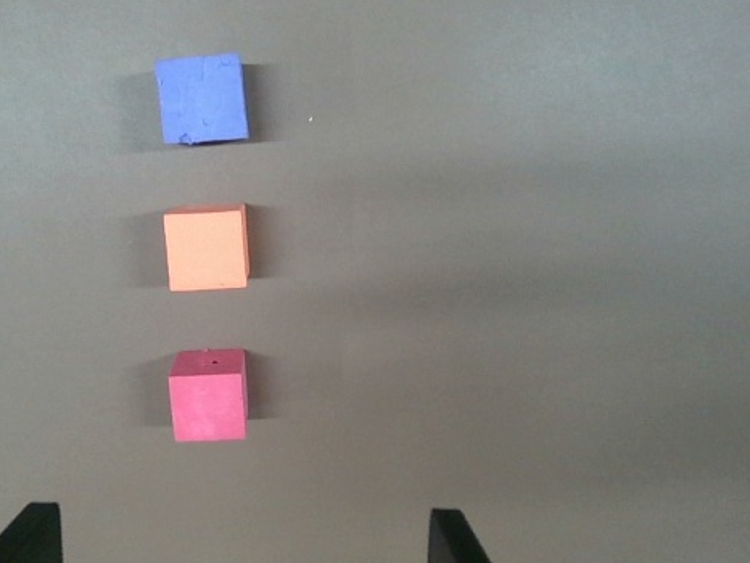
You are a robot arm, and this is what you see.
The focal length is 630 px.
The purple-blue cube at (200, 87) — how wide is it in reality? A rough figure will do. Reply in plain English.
Best guess: 6 centimetres.

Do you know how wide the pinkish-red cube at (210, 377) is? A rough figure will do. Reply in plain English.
Looks like 6 centimetres.

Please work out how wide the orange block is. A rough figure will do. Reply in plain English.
The orange block: about 6 centimetres.

